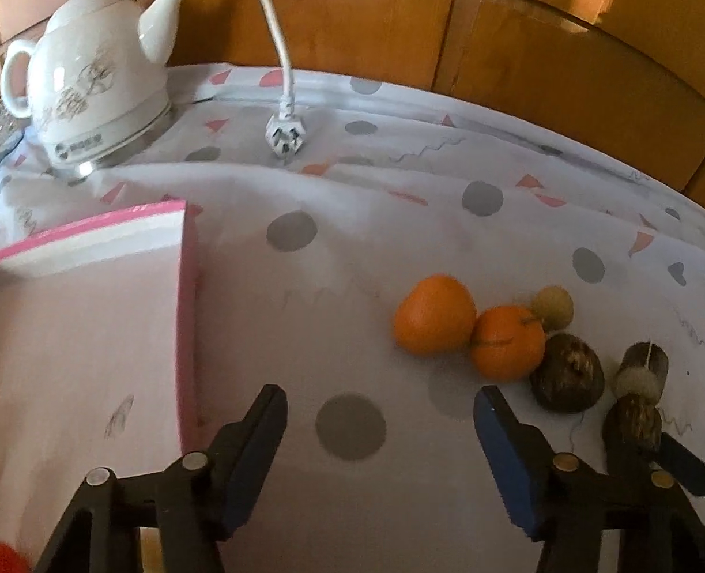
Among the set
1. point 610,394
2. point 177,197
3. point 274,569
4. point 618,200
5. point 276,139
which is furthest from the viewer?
point 618,200

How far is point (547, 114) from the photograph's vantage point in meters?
0.315

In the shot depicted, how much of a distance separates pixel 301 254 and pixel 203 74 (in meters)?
0.277

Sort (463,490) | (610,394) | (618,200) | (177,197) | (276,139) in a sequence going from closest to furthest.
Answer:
(463,490)
(610,394)
(177,197)
(276,139)
(618,200)

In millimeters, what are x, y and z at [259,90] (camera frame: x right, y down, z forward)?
(-97, -197, 309)

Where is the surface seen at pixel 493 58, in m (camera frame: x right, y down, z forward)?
(0.139, -0.236, 0.286)

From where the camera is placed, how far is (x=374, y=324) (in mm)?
176

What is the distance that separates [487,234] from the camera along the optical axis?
226mm

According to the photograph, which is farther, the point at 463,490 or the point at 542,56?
the point at 542,56

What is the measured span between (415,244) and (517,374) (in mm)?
98

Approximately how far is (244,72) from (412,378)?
0.330 meters

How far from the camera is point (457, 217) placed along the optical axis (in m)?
0.227

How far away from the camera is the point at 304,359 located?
159mm

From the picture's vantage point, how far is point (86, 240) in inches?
6.60

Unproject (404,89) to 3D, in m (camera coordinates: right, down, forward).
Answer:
(0.047, -0.193, 0.306)

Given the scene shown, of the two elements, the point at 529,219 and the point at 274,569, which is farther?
the point at 529,219

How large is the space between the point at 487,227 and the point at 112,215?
0.795 ft

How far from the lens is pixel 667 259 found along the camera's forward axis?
0.235m

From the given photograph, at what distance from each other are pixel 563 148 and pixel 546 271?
0.206 metres

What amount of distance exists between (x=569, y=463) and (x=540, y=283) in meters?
0.166

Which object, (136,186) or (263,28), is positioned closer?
(136,186)

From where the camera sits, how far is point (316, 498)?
0.121m

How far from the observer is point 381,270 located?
0.197 m
